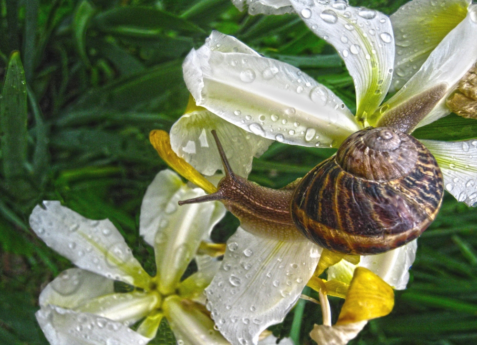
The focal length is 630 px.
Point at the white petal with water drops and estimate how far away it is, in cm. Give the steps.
Location: (265, 96)
Edge pixels: (184, 61), (353, 132)
Apparent size = √((353 - 184)² + (132 - 61)²) = 183 px
Actual size ≈ 3.8 cm
Depth = focal length · actual size / apparent size = 630 · 3.8 / 183 = 13.1 cm
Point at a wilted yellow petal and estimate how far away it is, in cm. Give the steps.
Location: (178, 161)
Edge pixels: (150, 133), (213, 192)
Apparent size = √((213 - 150)² + (192 - 133)²) = 86 px
Actual size ≈ 1.9 cm
Depth = focal length · actual size / apparent size = 630 · 1.9 / 86 = 13.9 cm
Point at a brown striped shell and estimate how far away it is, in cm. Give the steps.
Location: (369, 194)
Edge pixels: (295, 224), (437, 164)
Apparent size = √((437 - 295)² + (224 - 164)²) = 154 px
Actual size ≈ 2.9 cm
Depth = focal length · actual size / apparent size = 630 · 2.9 / 154 = 11.9 cm
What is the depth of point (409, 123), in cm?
13.7
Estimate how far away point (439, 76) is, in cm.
13.5
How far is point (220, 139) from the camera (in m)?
0.14
